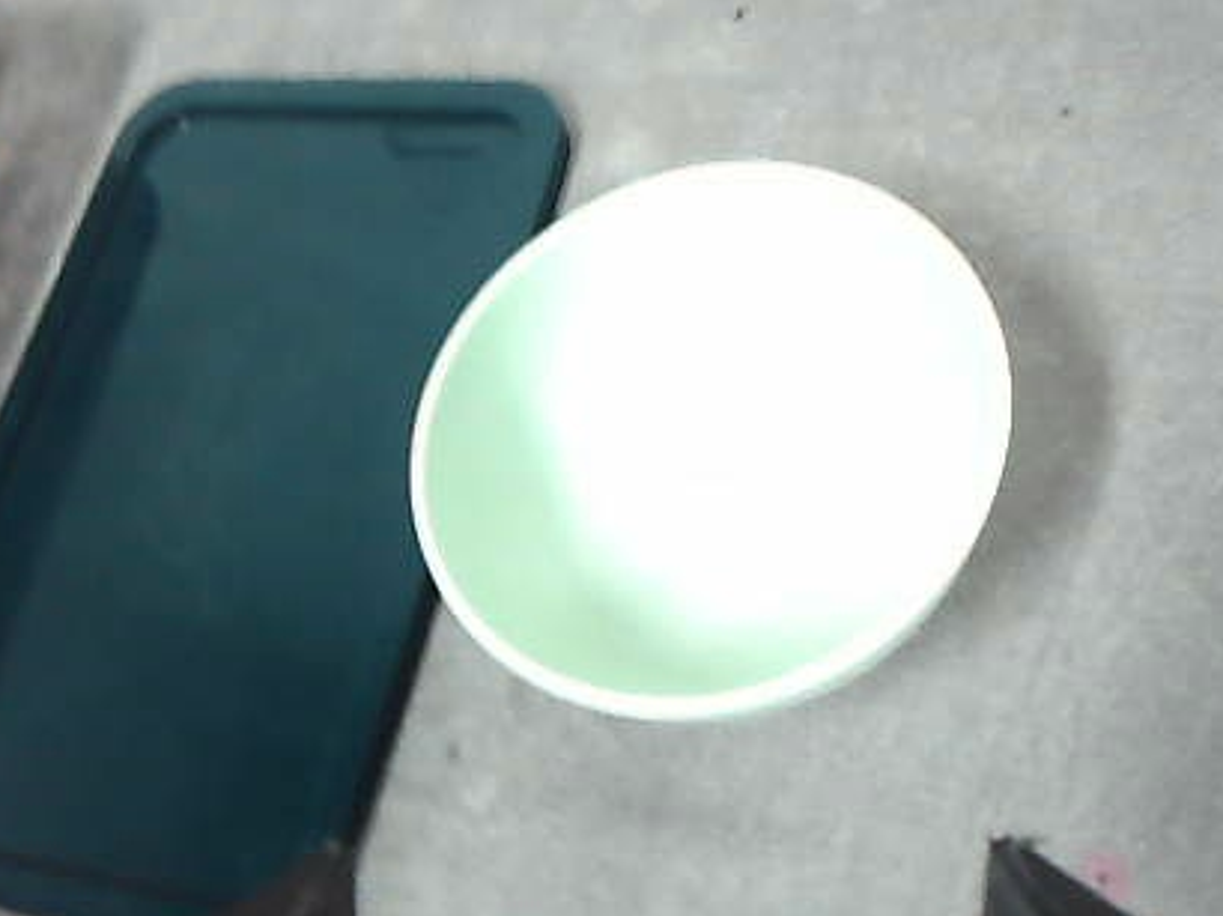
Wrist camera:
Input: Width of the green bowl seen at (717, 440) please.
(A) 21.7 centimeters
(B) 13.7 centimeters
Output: B
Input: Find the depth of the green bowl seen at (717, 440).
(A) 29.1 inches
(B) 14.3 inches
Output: B
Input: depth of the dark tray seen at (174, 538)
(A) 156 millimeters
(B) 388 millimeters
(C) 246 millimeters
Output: B
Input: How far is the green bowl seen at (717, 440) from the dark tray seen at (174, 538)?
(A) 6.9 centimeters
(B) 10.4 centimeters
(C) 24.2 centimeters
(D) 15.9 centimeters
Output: D
